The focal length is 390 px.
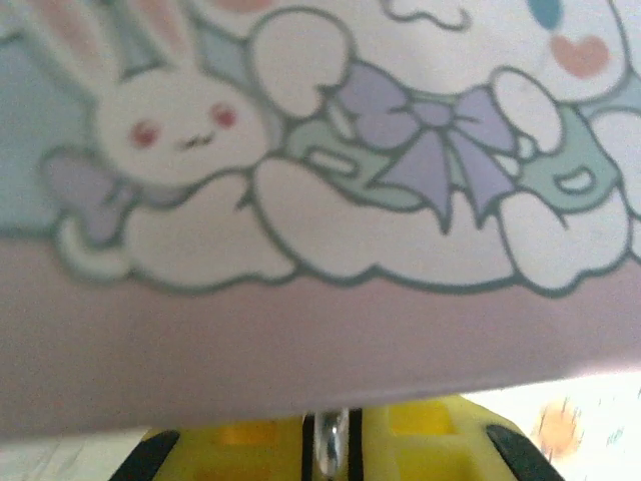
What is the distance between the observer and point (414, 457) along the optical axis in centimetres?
5.9

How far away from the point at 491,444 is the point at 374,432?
18 millimetres

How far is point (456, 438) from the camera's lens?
0.06 meters

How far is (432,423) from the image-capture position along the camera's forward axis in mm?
71

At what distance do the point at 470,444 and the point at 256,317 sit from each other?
0.04 m

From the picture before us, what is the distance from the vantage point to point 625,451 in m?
0.13

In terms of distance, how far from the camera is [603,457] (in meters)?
0.12

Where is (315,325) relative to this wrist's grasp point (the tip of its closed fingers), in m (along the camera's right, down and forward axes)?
(-0.003, -0.026, -0.054)

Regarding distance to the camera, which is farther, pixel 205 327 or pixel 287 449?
pixel 287 449

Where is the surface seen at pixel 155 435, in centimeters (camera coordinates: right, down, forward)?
(-2.7, 3.1, 6.3)

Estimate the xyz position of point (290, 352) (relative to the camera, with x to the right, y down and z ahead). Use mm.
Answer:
(-3, 11, 39)

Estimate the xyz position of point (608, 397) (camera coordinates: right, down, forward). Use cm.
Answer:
(9.6, 5.3, 13.0)

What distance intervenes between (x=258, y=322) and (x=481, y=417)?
0.158 ft

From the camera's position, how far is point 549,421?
12.2 cm

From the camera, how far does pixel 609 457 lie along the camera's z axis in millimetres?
125

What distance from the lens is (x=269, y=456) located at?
0.189 ft

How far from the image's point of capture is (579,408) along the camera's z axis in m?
0.13

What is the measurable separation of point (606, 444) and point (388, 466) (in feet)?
0.38

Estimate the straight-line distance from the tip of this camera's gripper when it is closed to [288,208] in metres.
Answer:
0.07
